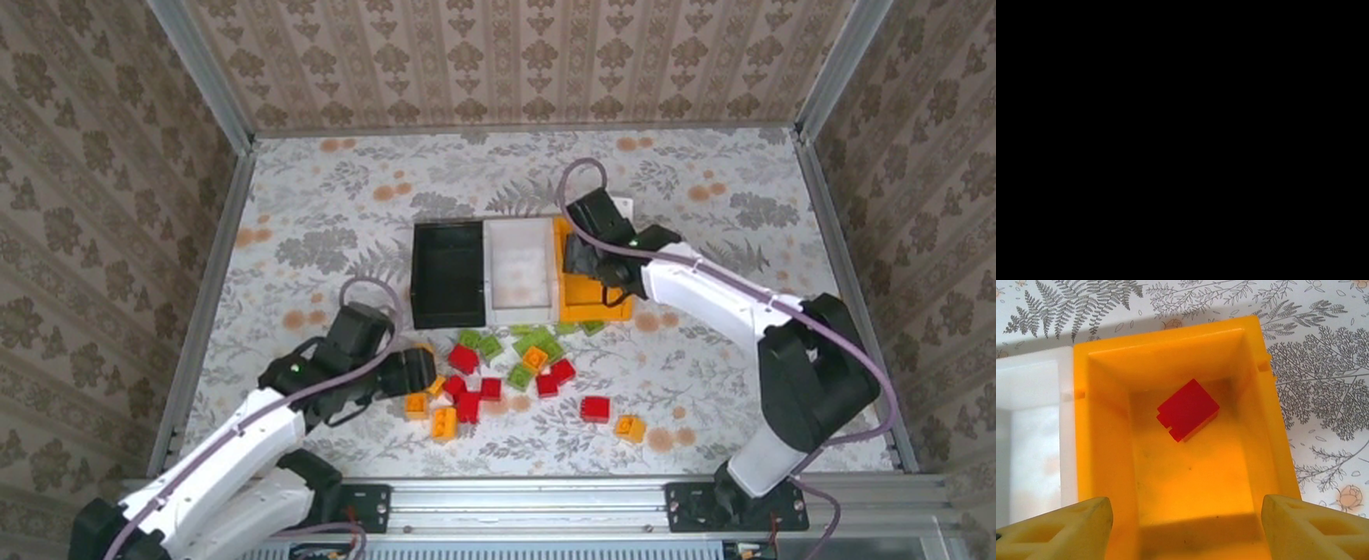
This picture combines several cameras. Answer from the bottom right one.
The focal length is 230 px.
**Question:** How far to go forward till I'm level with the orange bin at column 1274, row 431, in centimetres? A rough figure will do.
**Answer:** approximately 4 centimetres

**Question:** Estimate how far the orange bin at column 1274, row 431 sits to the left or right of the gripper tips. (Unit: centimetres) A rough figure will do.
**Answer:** right 5 centimetres

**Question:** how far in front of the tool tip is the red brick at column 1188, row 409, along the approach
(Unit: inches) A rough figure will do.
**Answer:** approximately 4 inches

